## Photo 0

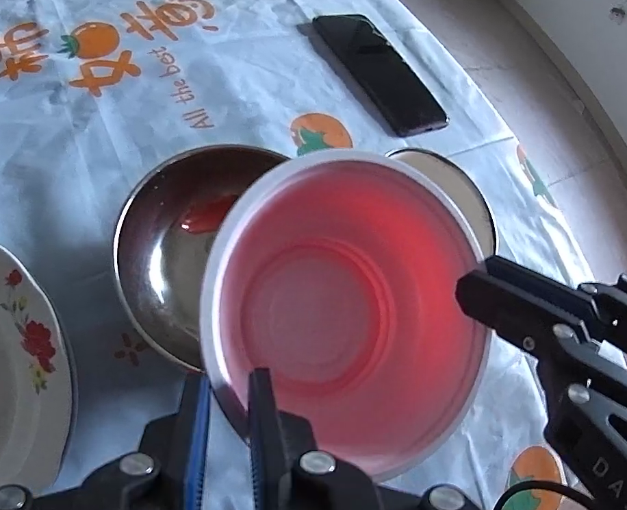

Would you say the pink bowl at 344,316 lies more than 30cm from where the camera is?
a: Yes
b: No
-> b
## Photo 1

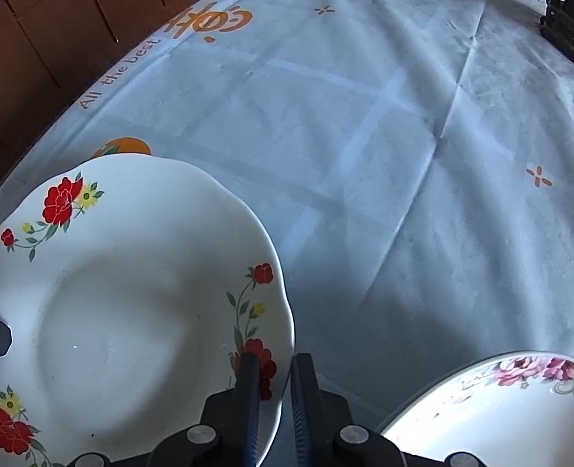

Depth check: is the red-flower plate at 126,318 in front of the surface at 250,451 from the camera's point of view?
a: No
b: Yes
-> a
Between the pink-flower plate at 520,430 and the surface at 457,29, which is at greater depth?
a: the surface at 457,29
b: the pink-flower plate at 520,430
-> a
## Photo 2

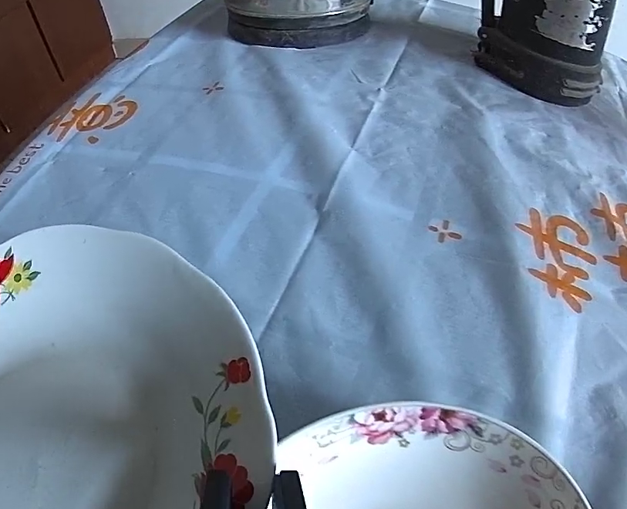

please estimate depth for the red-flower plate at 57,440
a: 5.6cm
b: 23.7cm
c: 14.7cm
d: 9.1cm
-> c
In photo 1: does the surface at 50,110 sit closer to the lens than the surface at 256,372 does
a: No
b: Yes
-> a
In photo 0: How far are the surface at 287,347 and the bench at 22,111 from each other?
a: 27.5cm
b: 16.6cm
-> a
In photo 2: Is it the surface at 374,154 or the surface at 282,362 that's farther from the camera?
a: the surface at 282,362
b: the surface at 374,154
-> b
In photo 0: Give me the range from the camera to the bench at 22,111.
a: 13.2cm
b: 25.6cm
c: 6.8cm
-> b
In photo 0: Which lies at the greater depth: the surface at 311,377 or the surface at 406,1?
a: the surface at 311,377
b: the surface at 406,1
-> b
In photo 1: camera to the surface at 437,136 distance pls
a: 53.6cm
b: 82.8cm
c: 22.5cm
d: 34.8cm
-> c
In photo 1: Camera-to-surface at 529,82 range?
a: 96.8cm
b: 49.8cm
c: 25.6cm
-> c
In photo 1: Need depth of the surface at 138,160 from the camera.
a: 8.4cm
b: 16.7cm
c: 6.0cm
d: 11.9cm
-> b
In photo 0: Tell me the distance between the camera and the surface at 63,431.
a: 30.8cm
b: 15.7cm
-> b
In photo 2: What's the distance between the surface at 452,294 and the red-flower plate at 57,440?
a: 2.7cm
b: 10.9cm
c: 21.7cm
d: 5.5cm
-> c
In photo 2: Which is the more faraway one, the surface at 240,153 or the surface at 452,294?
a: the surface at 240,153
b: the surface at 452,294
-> a
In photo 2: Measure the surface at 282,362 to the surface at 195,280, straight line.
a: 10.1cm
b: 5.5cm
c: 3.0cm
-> a
